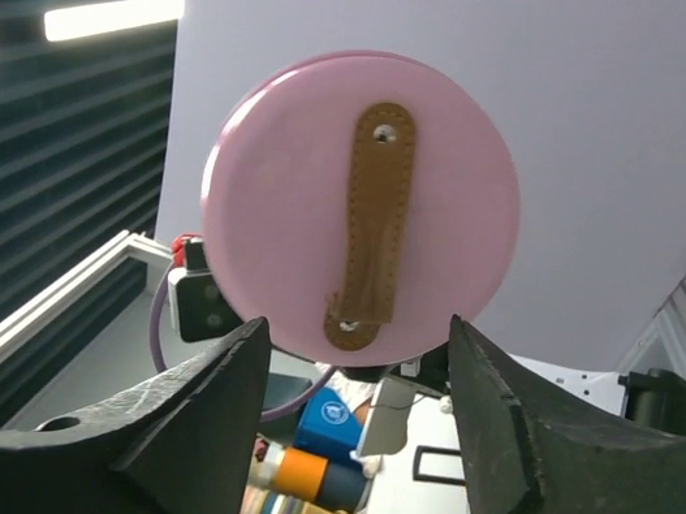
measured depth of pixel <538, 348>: 0.891 m.
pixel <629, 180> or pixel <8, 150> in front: Pixel <629, 180>.
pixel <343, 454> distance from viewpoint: 2.577 m.
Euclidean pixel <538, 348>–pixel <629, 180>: 0.336 m.
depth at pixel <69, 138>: 2.898 m.
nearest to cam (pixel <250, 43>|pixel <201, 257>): Pixel <201, 257>.
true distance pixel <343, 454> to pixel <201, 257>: 2.481 m.
